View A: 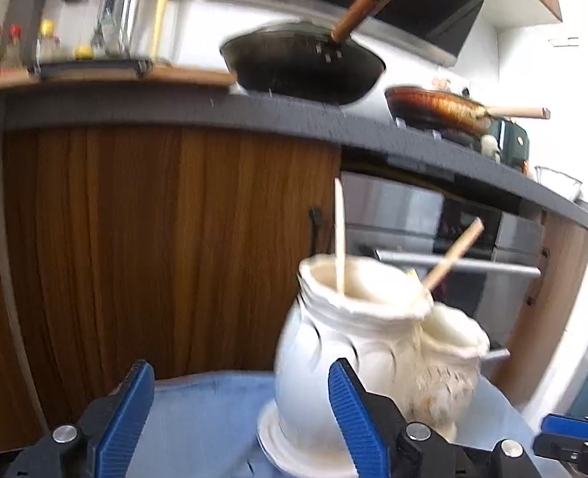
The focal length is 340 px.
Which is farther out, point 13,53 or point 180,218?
Point 13,53.
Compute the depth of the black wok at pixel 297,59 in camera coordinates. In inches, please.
22.2 in.
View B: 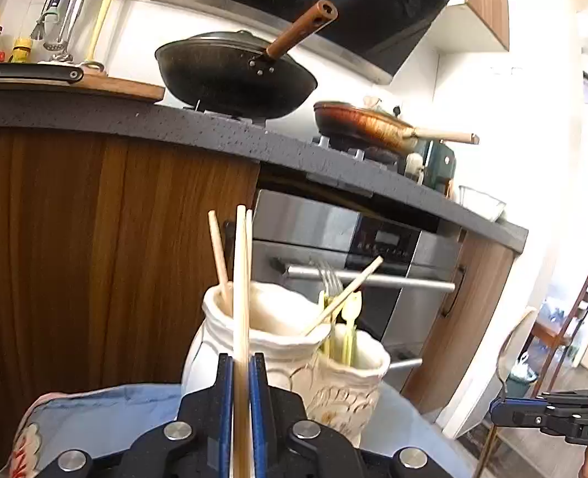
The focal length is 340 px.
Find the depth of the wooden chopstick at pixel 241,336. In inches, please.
4.9 in.
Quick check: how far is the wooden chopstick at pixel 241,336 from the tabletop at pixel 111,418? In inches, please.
8.1 in.
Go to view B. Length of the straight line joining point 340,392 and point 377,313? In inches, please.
19.7 in.
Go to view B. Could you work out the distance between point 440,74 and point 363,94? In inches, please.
19.6 in.
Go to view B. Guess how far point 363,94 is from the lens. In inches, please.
47.5 in.
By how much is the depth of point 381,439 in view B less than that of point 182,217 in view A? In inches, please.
3.8 in.
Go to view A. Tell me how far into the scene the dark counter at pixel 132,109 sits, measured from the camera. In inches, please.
13.4 in.
